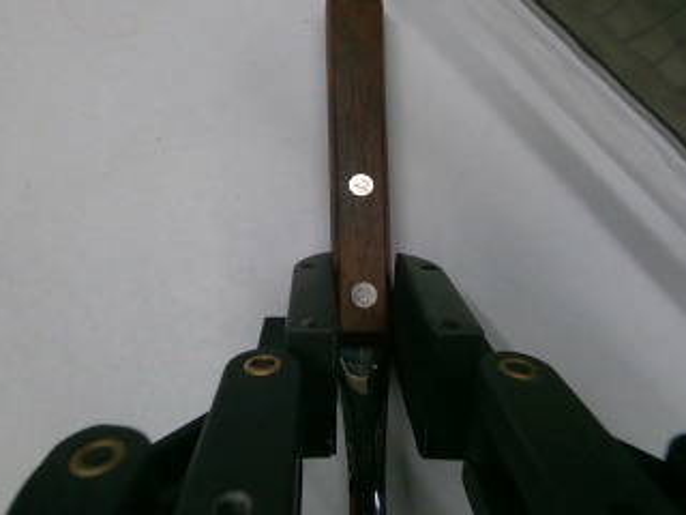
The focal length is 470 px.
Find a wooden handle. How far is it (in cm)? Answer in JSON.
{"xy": [359, 198], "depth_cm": 9.3}
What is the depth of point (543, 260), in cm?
11.4
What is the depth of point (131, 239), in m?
0.120
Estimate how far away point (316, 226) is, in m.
0.119
